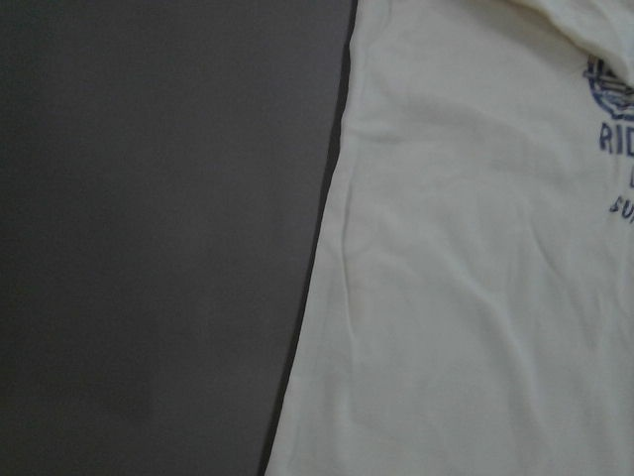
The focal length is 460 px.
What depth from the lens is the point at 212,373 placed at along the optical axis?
0.625ft

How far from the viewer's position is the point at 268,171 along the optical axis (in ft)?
0.663

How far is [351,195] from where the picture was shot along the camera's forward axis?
20.4 cm

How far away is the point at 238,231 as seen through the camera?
0.197 m

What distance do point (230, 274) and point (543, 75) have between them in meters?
0.182

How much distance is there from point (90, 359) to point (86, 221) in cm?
5.5

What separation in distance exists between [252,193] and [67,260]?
0.255 ft

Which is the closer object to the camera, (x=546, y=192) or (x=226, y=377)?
(x=226, y=377)

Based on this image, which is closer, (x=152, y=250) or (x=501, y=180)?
(x=152, y=250)

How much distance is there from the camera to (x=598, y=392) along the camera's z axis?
0.223 meters

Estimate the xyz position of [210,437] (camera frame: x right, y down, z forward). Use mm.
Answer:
(-44, 81, 188)

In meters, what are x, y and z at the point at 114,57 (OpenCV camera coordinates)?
(-0.085, -0.077, 0.192)

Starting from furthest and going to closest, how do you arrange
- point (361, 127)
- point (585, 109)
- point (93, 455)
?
point (585, 109) → point (361, 127) → point (93, 455)

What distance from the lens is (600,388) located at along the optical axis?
22.4cm

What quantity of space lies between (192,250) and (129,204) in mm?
31

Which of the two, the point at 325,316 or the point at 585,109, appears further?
the point at 585,109

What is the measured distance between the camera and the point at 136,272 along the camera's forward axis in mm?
187

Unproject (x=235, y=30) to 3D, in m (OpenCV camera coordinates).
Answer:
(-0.036, -0.093, 0.204)

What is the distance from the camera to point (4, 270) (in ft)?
0.581

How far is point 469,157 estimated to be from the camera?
21.7cm

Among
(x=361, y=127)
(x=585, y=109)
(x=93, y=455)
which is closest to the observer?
(x=93, y=455)

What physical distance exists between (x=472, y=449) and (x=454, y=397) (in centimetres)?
2.4

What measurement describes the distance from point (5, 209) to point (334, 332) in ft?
0.461
